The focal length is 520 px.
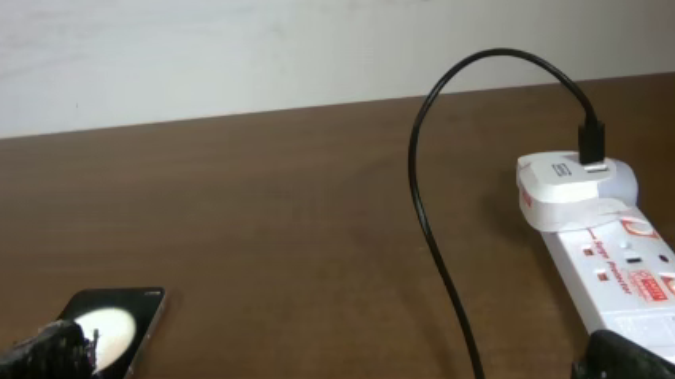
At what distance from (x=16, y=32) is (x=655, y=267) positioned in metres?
0.666

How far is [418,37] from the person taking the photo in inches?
22.73

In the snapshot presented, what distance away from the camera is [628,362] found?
82mm

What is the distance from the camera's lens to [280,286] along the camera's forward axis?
0.367 meters

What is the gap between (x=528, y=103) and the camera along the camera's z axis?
56.5 cm

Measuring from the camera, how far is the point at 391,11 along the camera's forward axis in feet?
1.847

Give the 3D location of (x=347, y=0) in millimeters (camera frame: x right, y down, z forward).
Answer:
(11, -208, 558)

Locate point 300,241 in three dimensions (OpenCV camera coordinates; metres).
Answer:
(-0.028, 0.041, 0.407)

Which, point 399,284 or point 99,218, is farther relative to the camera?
point 99,218

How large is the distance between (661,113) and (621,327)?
0.331m

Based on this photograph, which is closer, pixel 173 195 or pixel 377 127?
pixel 173 195

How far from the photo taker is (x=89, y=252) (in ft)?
1.406

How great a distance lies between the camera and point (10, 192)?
0.536 metres

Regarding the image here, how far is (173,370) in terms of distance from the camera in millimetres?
316

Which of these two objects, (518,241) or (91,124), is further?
(91,124)

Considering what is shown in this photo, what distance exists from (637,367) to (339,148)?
1.505ft

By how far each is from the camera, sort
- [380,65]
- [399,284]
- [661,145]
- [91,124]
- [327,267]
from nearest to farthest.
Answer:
[399,284] < [327,267] < [661,145] < [380,65] < [91,124]

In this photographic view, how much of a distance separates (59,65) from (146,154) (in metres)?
0.166

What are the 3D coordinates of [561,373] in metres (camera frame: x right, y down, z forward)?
(0.121, 0.100, 0.283)

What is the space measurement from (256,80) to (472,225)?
331 millimetres

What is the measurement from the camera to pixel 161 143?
1.932 ft

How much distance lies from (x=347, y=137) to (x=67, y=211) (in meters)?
0.283

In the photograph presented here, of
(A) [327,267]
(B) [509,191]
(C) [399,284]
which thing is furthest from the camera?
(B) [509,191]
